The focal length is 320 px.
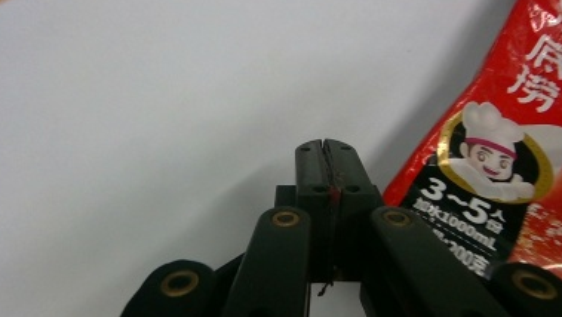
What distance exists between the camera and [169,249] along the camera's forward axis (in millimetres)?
134

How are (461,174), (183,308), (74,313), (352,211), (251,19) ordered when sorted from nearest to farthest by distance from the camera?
(183,308) < (352,211) < (461,174) < (74,313) < (251,19)

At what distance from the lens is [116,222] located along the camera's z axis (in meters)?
0.140

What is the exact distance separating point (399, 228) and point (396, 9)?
14.7cm

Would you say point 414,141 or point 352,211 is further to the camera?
point 414,141

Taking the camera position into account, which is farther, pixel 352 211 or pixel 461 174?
pixel 461 174

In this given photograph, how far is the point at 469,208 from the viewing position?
9.6cm

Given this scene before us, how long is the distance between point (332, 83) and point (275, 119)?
3.4cm

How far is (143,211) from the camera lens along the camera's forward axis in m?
0.141

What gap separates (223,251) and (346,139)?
72 millimetres

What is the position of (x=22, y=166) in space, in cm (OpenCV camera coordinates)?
(-12.0, 0.4, 15.3)

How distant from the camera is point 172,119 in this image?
0.157m

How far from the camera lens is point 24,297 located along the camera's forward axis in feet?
0.432

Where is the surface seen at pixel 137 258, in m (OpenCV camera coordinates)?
(-0.059, 0.041, 0.133)

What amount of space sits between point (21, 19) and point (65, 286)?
0.156 meters

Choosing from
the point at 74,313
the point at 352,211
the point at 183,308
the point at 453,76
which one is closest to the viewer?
the point at 183,308

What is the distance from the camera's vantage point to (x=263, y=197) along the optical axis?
0.455 ft

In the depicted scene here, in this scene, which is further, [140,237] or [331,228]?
[140,237]

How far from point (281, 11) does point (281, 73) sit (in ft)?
0.136

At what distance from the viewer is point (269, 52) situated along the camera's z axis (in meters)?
0.167

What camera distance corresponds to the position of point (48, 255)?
137mm

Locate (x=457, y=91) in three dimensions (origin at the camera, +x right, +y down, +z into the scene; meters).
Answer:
(0.084, -0.032, 0.150)

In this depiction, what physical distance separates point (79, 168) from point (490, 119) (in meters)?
0.174
